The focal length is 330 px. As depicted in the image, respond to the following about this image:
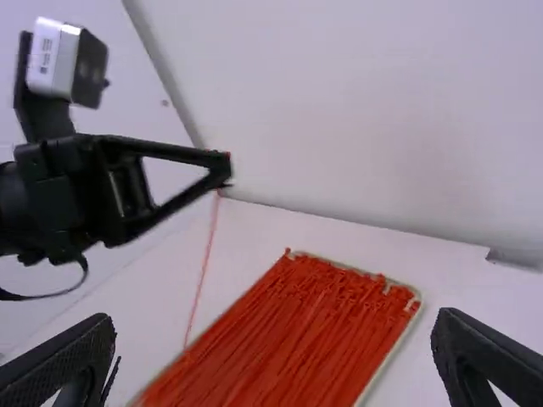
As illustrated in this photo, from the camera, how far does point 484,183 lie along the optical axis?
1.496 ft

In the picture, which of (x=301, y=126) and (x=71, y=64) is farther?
(x=301, y=126)

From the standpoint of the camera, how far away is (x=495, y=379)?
69 mm

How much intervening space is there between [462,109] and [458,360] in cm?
42.7

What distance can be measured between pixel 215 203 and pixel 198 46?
42.1 centimetres

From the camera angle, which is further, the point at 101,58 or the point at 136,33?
the point at 136,33

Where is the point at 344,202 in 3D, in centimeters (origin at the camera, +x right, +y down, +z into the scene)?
(14.5, -1.0, 67.1)

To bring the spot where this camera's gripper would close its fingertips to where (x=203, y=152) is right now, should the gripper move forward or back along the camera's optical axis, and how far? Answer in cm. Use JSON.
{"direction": "forward", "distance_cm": 10.8}

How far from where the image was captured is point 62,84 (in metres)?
0.178

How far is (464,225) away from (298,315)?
291 mm

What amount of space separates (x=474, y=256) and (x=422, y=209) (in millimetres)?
110

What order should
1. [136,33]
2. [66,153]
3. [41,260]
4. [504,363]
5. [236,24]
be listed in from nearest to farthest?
1. [504,363]
2. [66,153]
3. [41,260]
4. [236,24]
5. [136,33]

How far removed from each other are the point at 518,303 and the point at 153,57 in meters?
0.877

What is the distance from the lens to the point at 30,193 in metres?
0.161

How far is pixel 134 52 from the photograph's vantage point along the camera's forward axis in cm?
78.7

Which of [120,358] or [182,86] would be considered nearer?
[120,358]

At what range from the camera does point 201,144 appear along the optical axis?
3.076 feet

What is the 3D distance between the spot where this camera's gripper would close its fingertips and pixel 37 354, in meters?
0.056

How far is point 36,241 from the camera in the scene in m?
0.187

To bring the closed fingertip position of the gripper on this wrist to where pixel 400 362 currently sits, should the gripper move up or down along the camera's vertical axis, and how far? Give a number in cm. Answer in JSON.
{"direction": "down", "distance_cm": 14.4}

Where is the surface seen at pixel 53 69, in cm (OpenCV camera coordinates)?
(-11.7, -7.4, 17.6)

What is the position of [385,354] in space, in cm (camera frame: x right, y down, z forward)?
(13.1, 17.2, 38.5)

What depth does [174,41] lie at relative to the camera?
0.773 m

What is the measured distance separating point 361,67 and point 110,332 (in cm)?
49.8

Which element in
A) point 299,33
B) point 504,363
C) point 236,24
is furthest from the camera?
point 236,24

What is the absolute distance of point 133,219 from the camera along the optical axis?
19.0 centimetres

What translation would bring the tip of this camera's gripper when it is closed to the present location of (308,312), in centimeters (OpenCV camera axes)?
(5.0, 11.5, 38.1)
